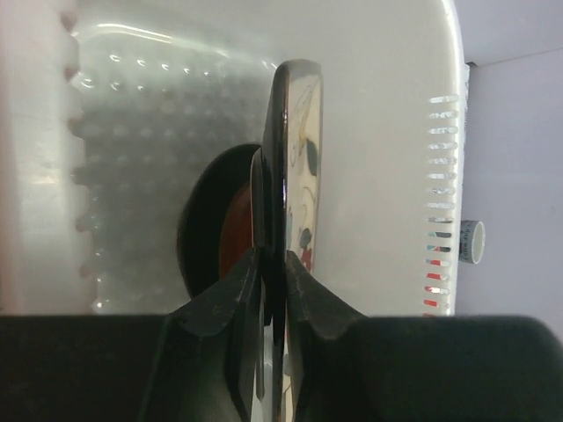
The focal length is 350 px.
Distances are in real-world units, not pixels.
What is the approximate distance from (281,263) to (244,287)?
3.0 cm

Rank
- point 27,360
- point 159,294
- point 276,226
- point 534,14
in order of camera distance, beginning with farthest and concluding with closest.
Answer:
point 534,14
point 159,294
point 276,226
point 27,360

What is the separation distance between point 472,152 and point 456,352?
850mm

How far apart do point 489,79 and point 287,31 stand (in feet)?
2.151

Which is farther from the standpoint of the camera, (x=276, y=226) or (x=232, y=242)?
(x=232, y=242)

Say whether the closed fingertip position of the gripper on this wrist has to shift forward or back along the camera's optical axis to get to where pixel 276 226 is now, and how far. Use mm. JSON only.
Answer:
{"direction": "back", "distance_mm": 21}

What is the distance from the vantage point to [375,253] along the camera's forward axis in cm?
31.1

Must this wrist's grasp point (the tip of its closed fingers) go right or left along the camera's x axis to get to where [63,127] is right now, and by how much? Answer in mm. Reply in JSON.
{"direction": "left", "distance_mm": 48}

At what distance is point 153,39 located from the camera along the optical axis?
0.759 ft

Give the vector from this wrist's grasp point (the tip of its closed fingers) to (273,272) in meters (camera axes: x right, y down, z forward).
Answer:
(0.001, 0.004, -0.022)

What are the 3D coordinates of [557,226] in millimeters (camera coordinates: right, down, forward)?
(550, 24, 662)

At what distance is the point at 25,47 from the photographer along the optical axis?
0.238 feet

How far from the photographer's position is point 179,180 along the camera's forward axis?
245 millimetres

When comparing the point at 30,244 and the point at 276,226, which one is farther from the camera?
the point at 276,226

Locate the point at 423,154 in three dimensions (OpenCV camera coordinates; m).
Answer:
(0.119, -0.048, 0.274)

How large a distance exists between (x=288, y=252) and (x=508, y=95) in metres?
0.784

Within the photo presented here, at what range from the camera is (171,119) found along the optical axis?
23.9 cm

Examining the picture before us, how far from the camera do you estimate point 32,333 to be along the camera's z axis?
3.3cm

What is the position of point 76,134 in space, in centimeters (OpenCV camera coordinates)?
(-4.8, -1.9, 8.3)

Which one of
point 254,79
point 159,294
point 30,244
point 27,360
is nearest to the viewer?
point 27,360

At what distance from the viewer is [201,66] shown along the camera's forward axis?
10.23 inches

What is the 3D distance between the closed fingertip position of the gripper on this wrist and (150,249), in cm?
11.4

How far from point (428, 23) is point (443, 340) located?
26.5 centimetres

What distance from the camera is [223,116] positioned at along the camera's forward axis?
274 mm

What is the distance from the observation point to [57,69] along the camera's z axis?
77 millimetres

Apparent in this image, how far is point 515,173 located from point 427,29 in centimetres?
60.7
